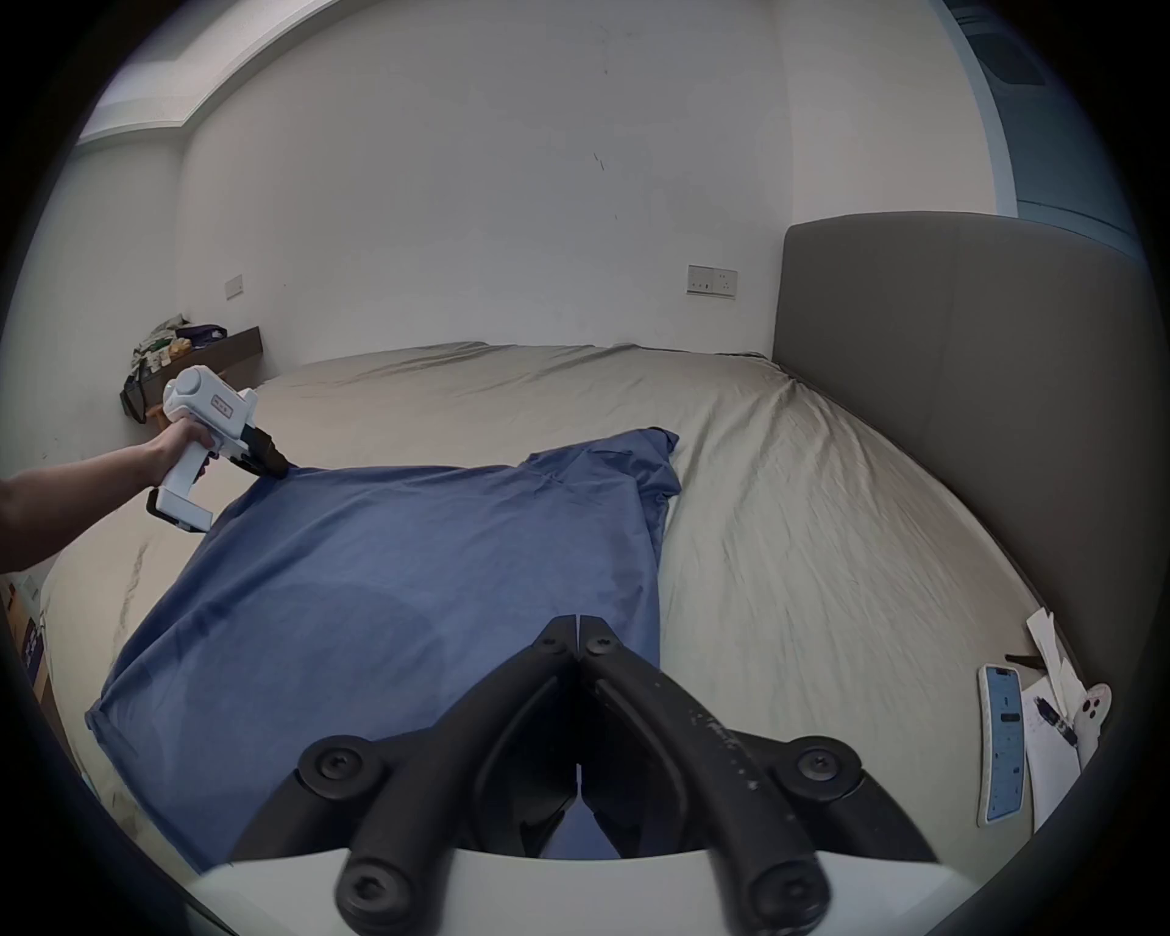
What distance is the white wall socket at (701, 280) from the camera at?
1018 mm
